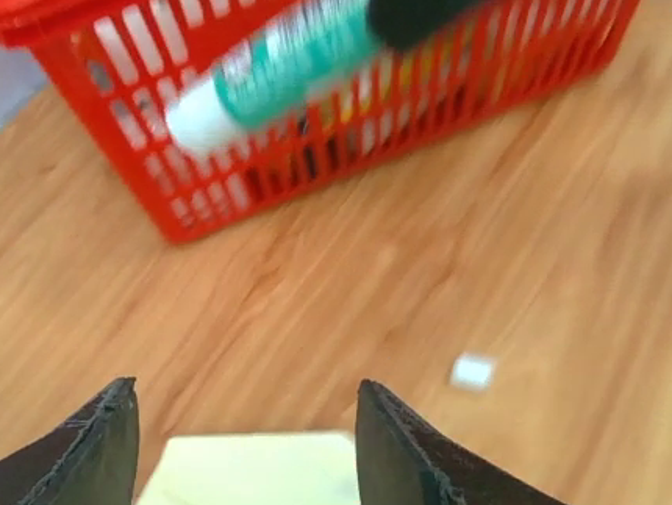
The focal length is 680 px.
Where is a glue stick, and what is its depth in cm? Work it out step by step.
Location: (316, 44)
Edges: (257, 33), (306, 102)
Size in pixels = √((306 - 257)² + (102 - 33)²) = 85 px
Actual size ≈ 2.0 cm
Depth = focal length × actual size / size in pixels = 680 × 2.0 / 85 = 16.0 cm
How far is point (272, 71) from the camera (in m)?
0.158
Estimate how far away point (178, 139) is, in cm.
18.0
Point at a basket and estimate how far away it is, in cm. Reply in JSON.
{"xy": [127, 19], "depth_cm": 35.0}
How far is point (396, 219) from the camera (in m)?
0.507
